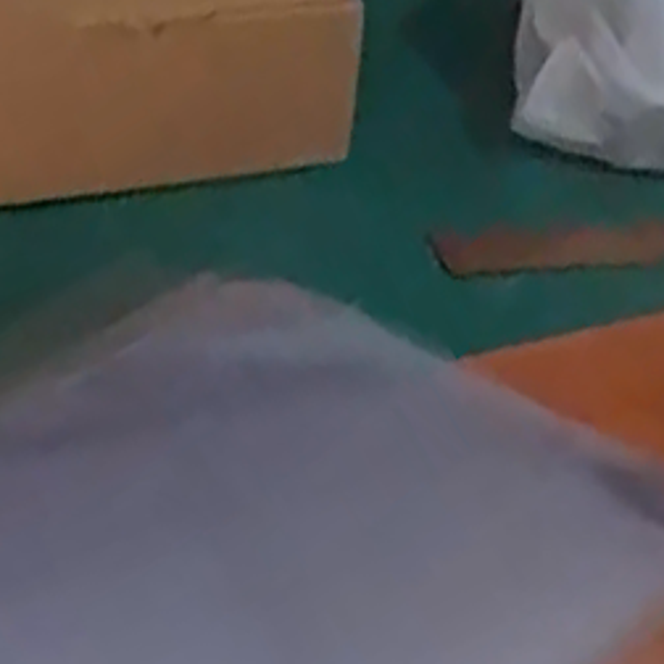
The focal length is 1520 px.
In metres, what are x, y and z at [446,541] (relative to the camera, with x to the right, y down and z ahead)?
(0.053, 0.096, 0.695)

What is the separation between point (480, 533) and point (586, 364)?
4.34 inches

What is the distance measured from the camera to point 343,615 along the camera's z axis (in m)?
0.694

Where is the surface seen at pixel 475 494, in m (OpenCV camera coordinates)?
(0.066, 0.074, 0.695)

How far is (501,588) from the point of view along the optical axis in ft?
2.267

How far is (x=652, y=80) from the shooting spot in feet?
2.989

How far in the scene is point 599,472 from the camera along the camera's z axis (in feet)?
2.249

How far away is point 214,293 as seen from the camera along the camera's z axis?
0.772 m

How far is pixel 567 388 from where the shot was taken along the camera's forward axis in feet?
2.378

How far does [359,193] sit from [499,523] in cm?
29.4

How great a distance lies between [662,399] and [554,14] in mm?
370

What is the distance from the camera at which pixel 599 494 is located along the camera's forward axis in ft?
2.247

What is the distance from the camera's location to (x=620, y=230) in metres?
0.870

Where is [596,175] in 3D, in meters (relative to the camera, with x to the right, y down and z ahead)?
(0.162, -0.096, 0.935)

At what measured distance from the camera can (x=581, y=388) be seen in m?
0.728
